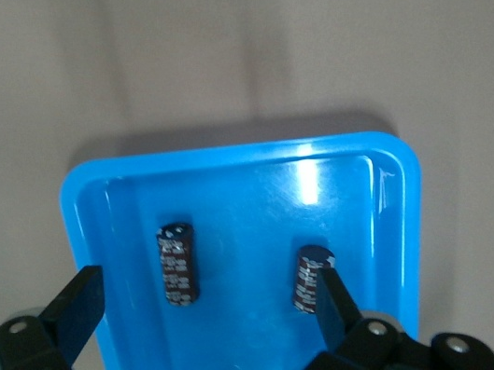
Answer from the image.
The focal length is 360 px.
jaw tips to the dark brown capacitor located at (175,237) forward along the gripper's pointing direction ... 11.2 centimeters.
left or right from the jaws to the dark brown capacitor located at (175,237) ... Left.
